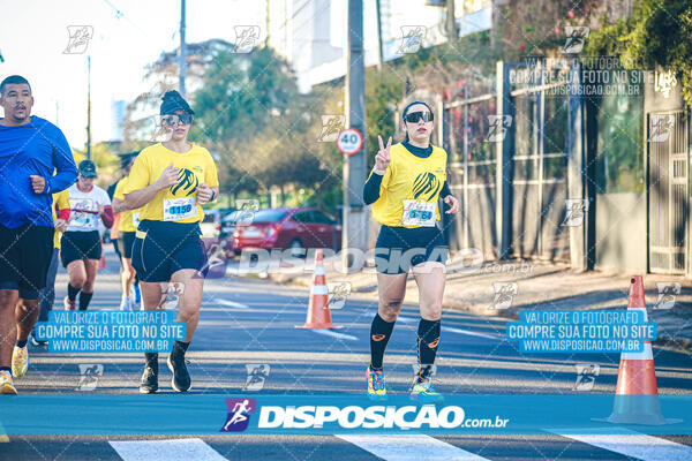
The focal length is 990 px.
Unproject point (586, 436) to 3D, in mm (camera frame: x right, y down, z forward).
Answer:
(1453, 1244, 5977)

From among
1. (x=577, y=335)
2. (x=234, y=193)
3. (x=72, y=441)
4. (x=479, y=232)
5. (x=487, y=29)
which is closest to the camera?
(x=72, y=441)

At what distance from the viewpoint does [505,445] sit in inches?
227

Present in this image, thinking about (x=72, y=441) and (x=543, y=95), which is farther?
(x=543, y=95)

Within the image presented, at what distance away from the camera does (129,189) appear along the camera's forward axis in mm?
6973

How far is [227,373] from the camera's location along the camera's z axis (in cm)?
840

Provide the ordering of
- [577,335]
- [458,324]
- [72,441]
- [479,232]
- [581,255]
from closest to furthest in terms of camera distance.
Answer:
1. [72,441]
2. [577,335]
3. [458,324]
4. [581,255]
5. [479,232]

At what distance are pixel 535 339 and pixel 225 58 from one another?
42.2m

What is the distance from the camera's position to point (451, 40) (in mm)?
29594

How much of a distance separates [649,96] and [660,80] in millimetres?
408

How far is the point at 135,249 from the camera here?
7.21m

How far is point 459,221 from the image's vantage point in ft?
74.7

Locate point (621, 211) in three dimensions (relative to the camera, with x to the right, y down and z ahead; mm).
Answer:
(4615, -319, 16594)

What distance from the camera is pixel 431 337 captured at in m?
6.84

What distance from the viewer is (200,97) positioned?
5075 cm

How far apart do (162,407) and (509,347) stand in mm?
4814

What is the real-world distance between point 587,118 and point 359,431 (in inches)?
498

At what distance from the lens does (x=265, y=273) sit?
24234 mm

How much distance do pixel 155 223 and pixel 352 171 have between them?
12697 millimetres

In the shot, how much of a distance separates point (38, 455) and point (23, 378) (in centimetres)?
277

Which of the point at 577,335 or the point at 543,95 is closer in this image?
the point at 577,335

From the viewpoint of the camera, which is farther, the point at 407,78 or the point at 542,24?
the point at 407,78

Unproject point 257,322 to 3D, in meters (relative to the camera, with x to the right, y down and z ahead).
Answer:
(-1.14, 1.18, 12.73)
